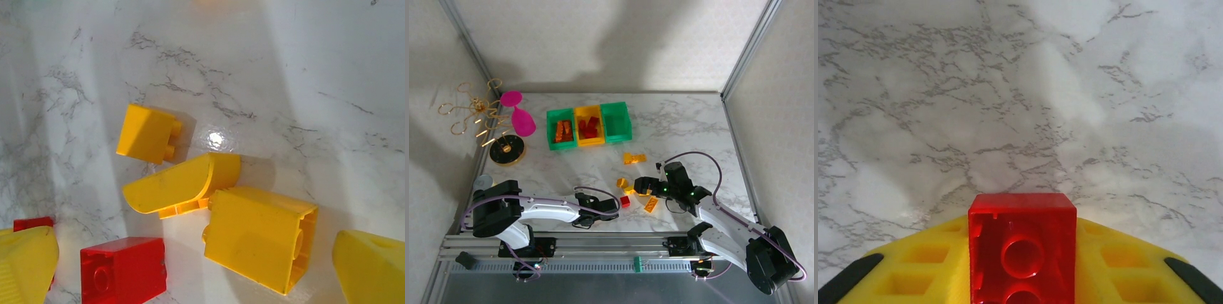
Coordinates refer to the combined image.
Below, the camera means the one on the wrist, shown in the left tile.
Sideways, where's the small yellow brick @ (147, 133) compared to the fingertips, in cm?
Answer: I'd say 2.9 centimetres left.
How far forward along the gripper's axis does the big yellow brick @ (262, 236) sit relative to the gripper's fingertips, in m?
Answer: It's 0.016 metres.
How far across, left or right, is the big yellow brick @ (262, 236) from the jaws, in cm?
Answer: From here, 2.7 centimetres right.
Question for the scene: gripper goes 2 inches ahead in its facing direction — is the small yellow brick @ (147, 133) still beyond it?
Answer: yes
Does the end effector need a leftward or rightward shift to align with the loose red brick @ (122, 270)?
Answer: Pretty sure it's left.
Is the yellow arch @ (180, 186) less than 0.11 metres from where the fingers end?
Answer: yes
